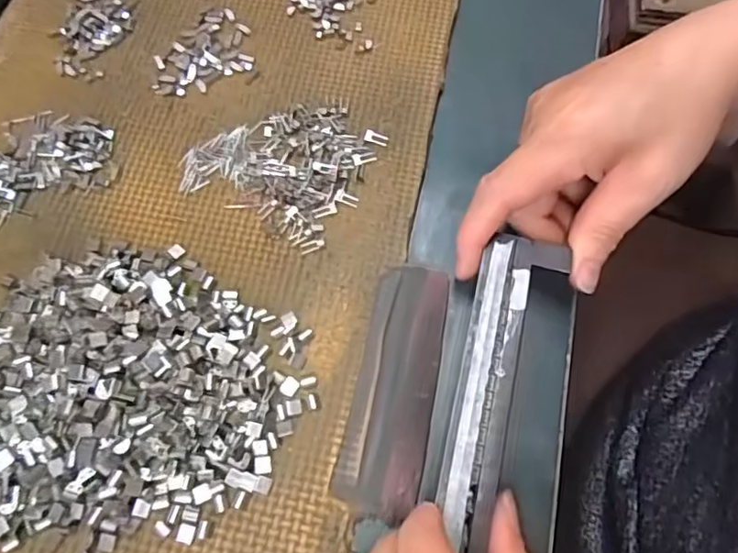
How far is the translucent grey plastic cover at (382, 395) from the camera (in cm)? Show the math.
Endpoints: (424, 266), (362, 519)
Real size ≈ 11.3 cm
Size in pixels = √((424 − 362)² + (519 − 266)²) = 260 px
Focal length ≈ 580 px
Distance = focal length × real size ÷ size in pixels = 580 × 11.3 ÷ 260 = 25.2 cm
